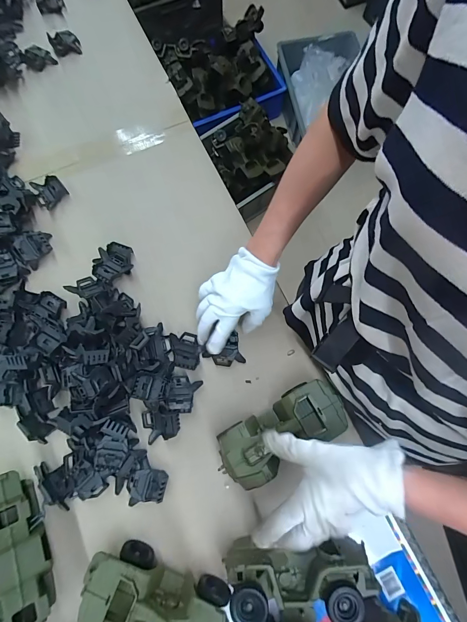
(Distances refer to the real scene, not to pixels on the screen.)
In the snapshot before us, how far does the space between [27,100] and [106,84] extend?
0.164m

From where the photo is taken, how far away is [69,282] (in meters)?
0.531

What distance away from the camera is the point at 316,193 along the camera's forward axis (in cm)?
39.6

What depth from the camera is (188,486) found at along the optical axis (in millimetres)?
465

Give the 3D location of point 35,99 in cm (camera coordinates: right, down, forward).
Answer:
(-40.9, -43.6, 64.6)

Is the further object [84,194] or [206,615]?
[84,194]

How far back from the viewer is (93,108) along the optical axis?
2.175 ft

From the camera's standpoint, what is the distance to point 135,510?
45.1 centimetres

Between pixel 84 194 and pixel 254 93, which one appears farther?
pixel 254 93

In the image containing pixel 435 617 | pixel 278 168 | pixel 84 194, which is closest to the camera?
pixel 435 617

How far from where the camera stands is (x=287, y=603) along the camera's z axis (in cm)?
37.4

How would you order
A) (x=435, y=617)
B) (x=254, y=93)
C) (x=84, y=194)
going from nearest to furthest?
1. (x=435, y=617)
2. (x=84, y=194)
3. (x=254, y=93)

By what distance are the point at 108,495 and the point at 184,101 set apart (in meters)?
1.329

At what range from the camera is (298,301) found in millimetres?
434

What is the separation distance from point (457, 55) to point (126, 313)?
46.0 centimetres

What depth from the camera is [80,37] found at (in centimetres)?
65.3

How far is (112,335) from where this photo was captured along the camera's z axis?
0.476 meters

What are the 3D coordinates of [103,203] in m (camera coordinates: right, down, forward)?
(-0.238, -0.197, 0.574)

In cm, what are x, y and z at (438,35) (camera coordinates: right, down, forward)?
(11.5, -15.4, 17.5)

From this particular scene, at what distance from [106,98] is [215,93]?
73.6 cm

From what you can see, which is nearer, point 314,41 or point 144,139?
point 144,139

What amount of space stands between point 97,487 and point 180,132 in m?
0.631

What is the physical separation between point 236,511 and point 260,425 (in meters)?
0.131
